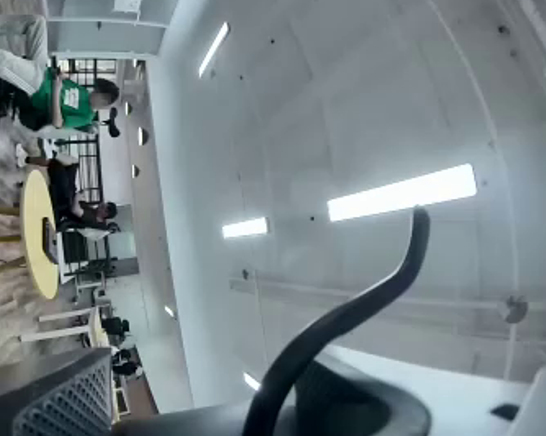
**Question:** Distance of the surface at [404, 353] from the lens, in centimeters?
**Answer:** About 264.2cm

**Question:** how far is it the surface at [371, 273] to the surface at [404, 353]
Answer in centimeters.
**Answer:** About 101.9cm

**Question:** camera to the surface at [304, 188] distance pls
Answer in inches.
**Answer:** About 154.6in

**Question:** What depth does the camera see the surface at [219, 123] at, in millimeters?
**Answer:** About 5769mm

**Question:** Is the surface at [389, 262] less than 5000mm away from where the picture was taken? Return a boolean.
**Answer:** True

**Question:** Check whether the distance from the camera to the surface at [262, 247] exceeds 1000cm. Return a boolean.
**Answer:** False

